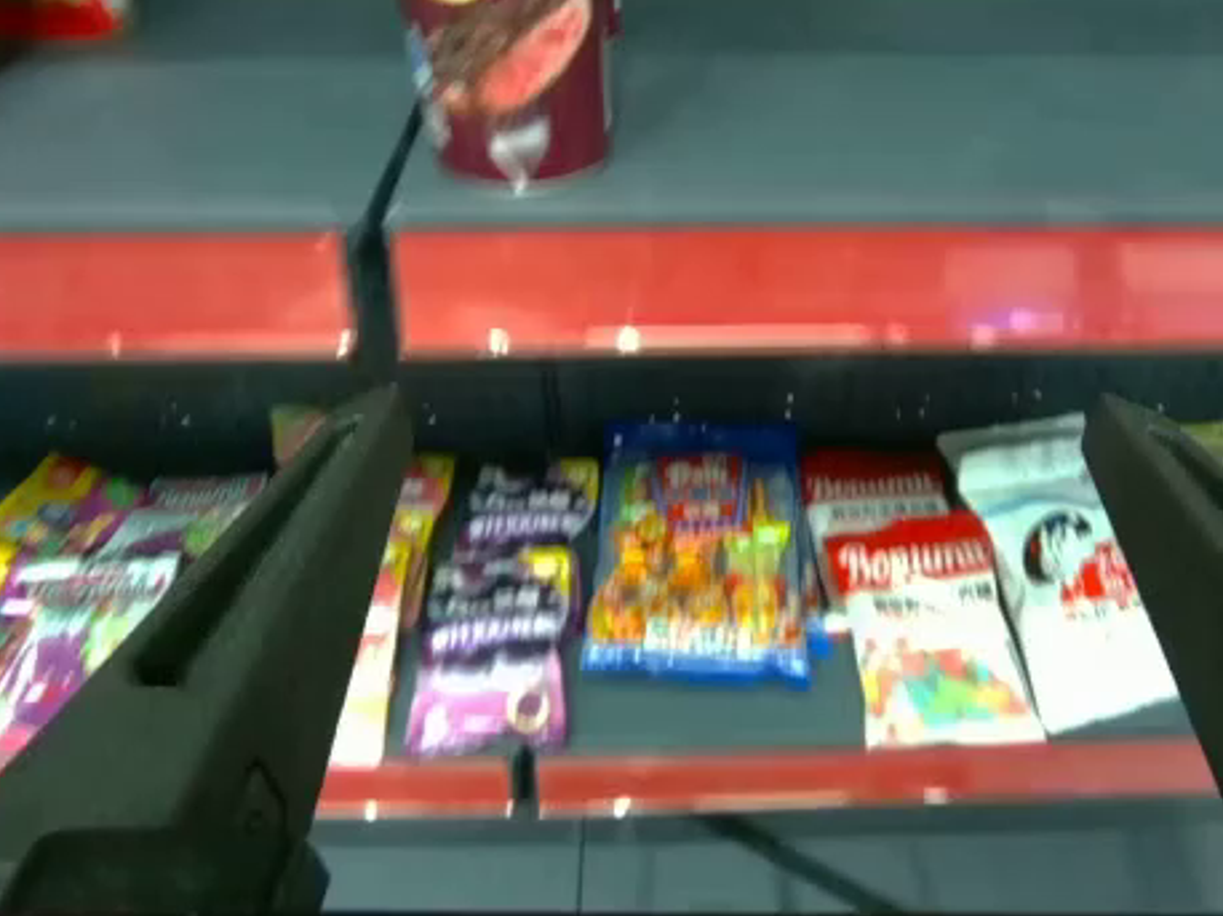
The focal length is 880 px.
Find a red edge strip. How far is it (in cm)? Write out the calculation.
Position in the image: (834, 287)
Endpoints: (967, 228), (968, 348)
Span in pixels = sqrt((968 - 967)**2 + (348 - 228)**2) = 120 px
True span ~ 4.1 cm
Depth = focal length * true span / span in pixels = 880 * 4.1 / 120 = 30.1 cm
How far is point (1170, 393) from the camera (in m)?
0.766
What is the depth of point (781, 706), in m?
0.605
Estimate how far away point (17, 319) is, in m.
0.297
